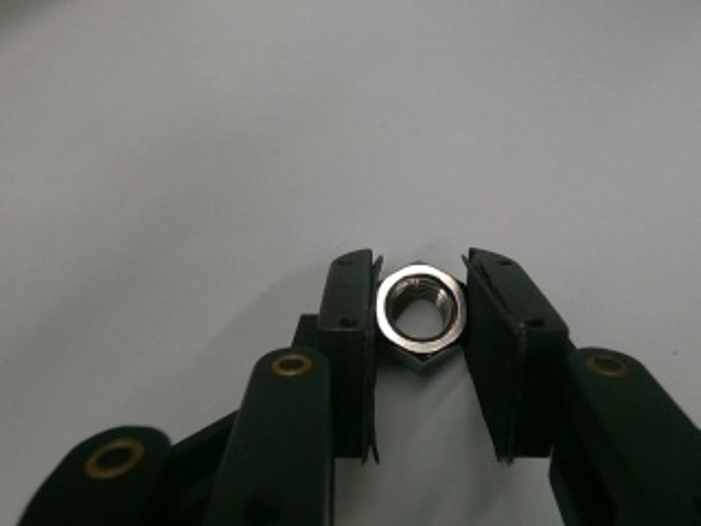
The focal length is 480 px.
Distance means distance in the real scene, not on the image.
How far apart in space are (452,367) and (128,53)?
0.452 feet

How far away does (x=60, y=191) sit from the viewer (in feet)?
0.43

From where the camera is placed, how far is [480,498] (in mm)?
97

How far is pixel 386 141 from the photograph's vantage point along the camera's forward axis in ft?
0.45

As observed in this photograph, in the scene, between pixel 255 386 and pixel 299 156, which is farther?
pixel 299 156

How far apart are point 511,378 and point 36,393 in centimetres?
10.4

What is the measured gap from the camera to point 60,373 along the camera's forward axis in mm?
112

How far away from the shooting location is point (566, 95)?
0.14 metres

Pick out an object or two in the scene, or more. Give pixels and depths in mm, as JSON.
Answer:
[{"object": "small steel hex nut", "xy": [419, 316], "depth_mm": 98}]

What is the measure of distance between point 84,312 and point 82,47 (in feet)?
0.30

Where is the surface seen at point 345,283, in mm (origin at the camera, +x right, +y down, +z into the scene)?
(-1, 4, 86)

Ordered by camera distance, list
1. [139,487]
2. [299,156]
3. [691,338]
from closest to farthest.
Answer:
[139,487], [691,338], [299,156]

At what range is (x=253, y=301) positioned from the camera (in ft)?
0.39

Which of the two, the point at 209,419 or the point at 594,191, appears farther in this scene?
the point at 594,191

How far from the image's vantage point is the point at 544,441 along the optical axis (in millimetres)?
72

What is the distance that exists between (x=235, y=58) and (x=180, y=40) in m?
0.02

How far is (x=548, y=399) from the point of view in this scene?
7.1 centimetres

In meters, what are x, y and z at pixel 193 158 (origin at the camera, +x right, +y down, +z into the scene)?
(-0.044, -0.029, 0.135)
